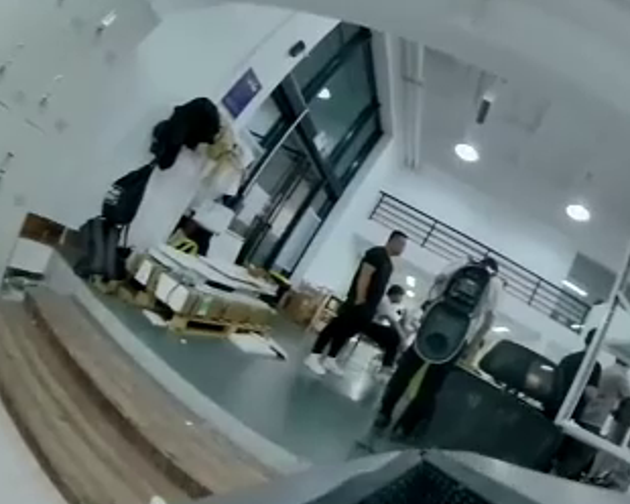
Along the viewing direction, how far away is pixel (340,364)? About 3.27 meters.
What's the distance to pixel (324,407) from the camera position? Roughly 2.00 meters from the viewpoint.
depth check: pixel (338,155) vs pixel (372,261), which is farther It would be pixel (338,155).
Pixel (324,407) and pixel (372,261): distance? Best guess: 1.54 meters.
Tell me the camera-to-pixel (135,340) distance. Somewhere near 1.60 meters.
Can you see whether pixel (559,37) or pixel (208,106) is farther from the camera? The farther one is pixel (208,106).
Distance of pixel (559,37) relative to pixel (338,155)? Close to 4.74 meters.
